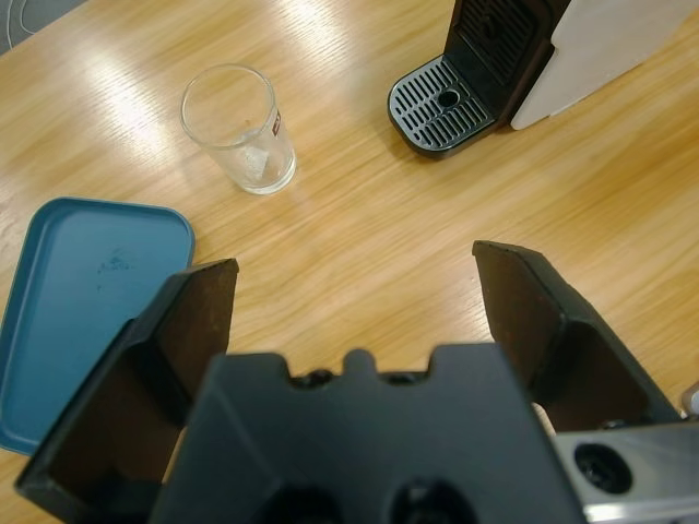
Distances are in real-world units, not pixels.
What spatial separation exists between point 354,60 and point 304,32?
0.214 ft

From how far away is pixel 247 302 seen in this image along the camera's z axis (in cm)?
29.8

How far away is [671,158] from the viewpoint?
0.30 meters

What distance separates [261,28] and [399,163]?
0.705ft

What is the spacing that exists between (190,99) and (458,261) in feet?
0.83

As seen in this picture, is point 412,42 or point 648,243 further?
point 412,42

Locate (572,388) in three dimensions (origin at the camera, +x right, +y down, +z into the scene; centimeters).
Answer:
(5.1, 2.5, 7.6)

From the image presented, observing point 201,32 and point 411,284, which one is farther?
point 201,32

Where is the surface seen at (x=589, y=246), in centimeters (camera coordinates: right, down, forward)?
(21.0, -3.3, 29.2)

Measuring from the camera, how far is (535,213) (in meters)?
0.30

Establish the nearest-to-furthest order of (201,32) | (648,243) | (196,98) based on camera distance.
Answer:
1. (196,98)
2. (648,243)
3. (201,32)

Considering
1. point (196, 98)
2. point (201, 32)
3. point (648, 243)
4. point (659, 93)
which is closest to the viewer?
point (196, 98)

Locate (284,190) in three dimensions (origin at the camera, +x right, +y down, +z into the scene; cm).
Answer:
(-7.0, -9.0, 31.4)

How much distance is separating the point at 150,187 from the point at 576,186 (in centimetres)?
41.0

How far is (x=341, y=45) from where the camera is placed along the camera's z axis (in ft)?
1.11

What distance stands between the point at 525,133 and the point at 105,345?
0.44 metres

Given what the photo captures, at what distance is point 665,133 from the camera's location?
305mm

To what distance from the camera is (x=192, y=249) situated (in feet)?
0.99

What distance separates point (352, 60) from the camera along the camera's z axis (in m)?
0.33

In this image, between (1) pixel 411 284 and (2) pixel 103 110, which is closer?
(1) pixel 411 284

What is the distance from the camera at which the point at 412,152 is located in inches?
12.38

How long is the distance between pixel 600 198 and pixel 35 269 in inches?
21.35

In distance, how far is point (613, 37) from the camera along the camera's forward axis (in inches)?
8.96
